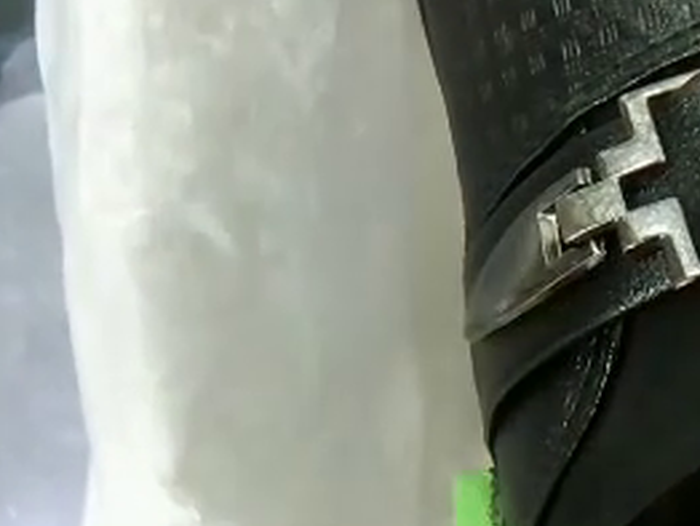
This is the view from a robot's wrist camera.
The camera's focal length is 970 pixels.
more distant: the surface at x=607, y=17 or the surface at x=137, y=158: The surface at x=137, y=158
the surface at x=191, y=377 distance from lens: 15.8 centimetres
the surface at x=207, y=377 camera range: 16.1 centimetres
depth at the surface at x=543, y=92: 11.4 centimetres
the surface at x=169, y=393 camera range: 15.5 centimetres
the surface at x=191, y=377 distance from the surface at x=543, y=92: 7.7 centimetres
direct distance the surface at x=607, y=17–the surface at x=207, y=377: 9.0 centimetres
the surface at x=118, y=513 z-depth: 16.4 centimetres
